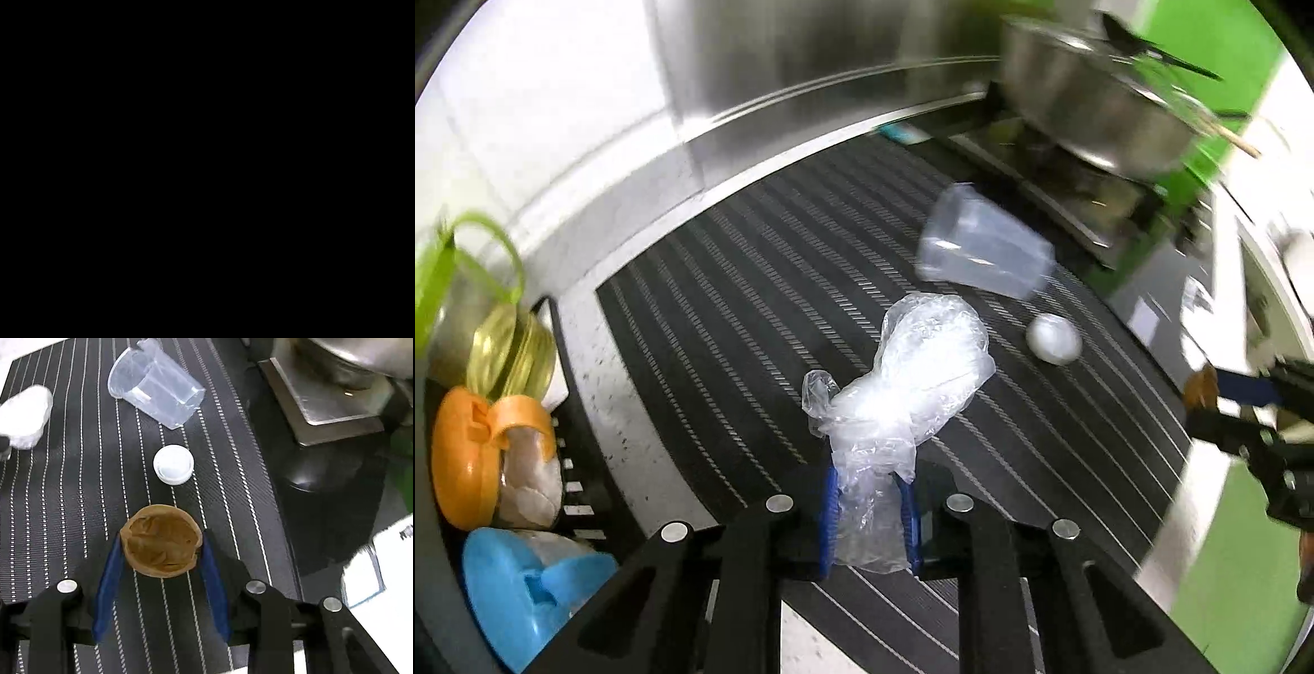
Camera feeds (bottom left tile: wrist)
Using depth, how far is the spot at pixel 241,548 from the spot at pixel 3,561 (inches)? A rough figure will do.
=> Approximately 9 inches
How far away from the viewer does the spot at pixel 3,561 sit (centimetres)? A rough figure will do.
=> Approximately 19 centimetres
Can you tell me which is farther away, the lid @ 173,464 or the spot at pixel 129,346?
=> The spot at pixel 129,346
